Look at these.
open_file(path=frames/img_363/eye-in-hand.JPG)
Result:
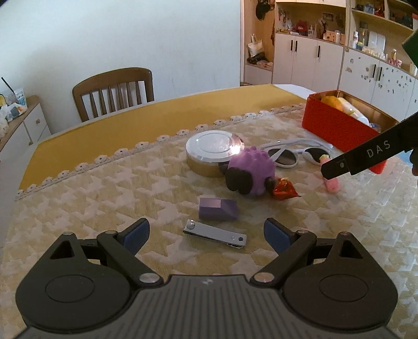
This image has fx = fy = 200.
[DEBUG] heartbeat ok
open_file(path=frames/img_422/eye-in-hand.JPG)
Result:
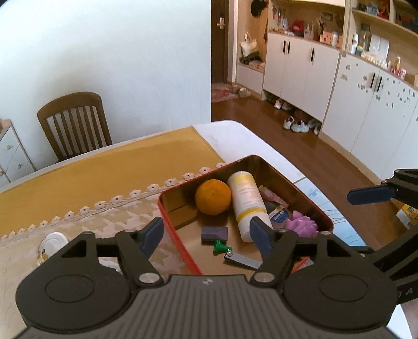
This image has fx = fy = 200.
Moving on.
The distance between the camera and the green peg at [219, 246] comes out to 25.2 centimeters.
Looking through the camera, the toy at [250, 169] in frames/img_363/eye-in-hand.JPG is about 18.7 centimeters away.
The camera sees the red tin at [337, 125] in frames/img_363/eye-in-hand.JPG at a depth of 26.7 centimeters.
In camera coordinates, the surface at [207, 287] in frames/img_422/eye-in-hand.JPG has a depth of 5.2 centimeters.
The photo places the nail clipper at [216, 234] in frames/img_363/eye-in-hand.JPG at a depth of 16.7 centimeters.
